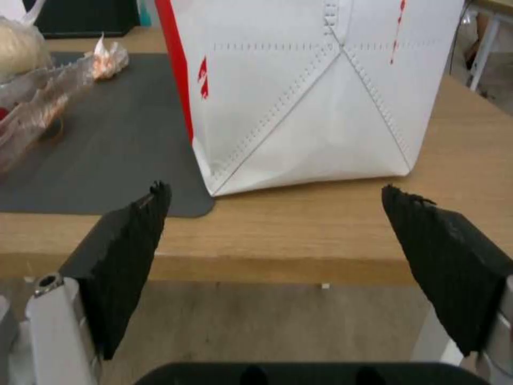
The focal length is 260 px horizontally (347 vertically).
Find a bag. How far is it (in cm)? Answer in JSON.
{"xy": [310, 97], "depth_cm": 20.4}
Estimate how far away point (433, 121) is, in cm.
34.9
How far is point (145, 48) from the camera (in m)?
0.56
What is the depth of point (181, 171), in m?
0.27
